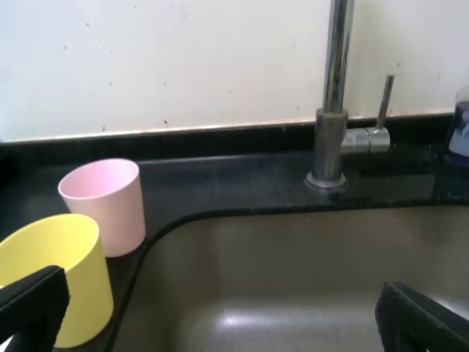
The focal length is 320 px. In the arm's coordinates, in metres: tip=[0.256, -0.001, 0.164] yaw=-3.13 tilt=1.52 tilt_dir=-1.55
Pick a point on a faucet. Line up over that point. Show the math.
Faucet: pixel (334, 98)
Going straight down, the gripper lands: below the image
Error right in the image ≈ 0.119 m
Error up in the image ≈ 0.303 m
Image right, in the arm's axes = (cos(yaw), sin(yaw)) = (cos(-3.13), sin(-3.13)) = (-1.000, -0.012)
Image up, in the arm's axes = (-sin(yaw), cos(yaw)) = (0.012, -1.000)
Move = error right · image right + error up · image up = 0.119 · (-1.000, -0.012) + 0.303 · (0.012, -1.000) = (-0.115, -0.304) m
Goal = tip + move = (0.256, -0.001) + (-0.115, -0.304) = (0.141, -0.305) m
Distance to move = √((-0.115)² + (-0.304)²) = 0.325 m
Lined up before moving (within 0.02 m)? 0.325 ≥ 0.02, so no
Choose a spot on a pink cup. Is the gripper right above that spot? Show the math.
Pink cup: pixel (105, 203)
Going straight down, the gripper lands: below the image
Error right in the image ≈ -0.122 m
Error up in the image ≈ 0.171 m
Image right, in the arm's axes = (cos(yaw), sin(yaw)) = (cos(-3.13), sin(-3.13)) = (-1.000, -0.012)
Image up, in the arm's axes = (-sin(yaw), cos(yaw)) = (0.012, -1.000)
Move = error right · image right + error up · image up = -0.122 · (-1.000, -0.012) + 0.171 · (0.012, -1.000) = (0.124, -0.170) m
Goal = tip + move = (0.256, -0.001) + (0.124, -0.170) = (0.380, -0.171) m
Distance to move = √(0.124² + (-0.170)²) = 0.210 m
Lined up (within 0.02 m)? 0.210 ≥ 0.02, so no
